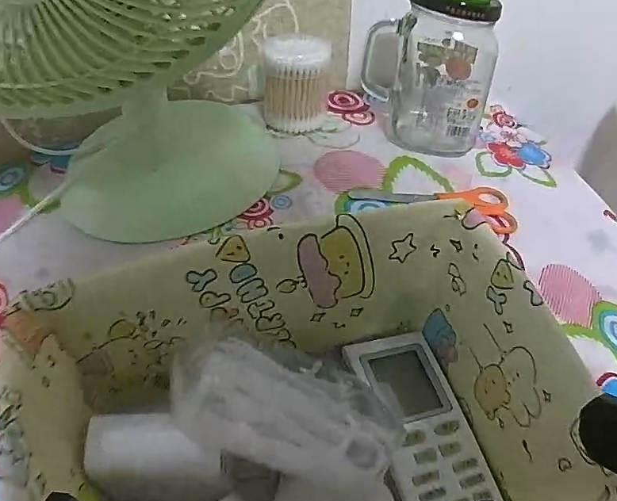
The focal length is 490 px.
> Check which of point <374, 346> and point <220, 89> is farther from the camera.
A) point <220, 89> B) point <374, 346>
A
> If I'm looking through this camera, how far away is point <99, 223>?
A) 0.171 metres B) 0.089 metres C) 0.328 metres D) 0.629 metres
C
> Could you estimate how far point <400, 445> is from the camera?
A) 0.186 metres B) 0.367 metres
A
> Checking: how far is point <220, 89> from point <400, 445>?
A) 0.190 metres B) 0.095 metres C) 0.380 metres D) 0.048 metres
C
